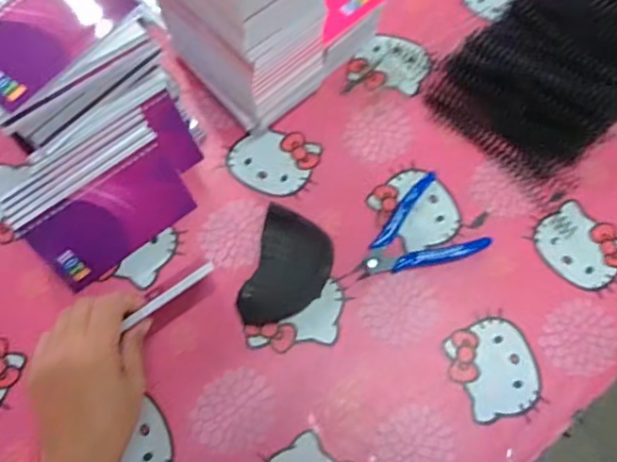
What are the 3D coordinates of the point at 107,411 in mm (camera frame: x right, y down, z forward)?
(-130, 116, 360)

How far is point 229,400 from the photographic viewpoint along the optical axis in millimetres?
454

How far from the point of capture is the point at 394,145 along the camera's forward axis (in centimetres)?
54.5

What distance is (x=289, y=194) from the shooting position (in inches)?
20.60

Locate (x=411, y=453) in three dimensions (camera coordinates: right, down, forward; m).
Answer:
(0.082, 0.175, 0.442)

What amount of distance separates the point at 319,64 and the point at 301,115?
0.194 ft

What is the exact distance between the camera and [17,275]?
489 mm

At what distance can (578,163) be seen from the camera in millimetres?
532

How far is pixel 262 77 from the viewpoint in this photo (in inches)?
18.22

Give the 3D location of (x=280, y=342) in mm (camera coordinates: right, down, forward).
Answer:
(-23, 94, 471)

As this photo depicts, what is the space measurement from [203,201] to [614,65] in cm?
39.2

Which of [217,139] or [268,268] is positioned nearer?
[268,268]

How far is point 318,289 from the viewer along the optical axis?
1.568ft

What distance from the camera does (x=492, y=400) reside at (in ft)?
1.499

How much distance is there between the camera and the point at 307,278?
18.74 inches

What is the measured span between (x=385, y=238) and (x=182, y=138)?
0.676 feet

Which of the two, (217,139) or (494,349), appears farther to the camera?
(217,139)

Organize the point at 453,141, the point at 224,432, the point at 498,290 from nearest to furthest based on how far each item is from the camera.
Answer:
the point at 224,432, the point at 498,290, the point at 453,141

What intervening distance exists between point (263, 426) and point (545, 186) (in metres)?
0.335

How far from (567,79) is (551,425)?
1.012 ft

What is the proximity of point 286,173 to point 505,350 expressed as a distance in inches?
9.89

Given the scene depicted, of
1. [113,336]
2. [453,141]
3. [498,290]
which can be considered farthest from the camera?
[453,141]

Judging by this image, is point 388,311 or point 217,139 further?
point 217,139
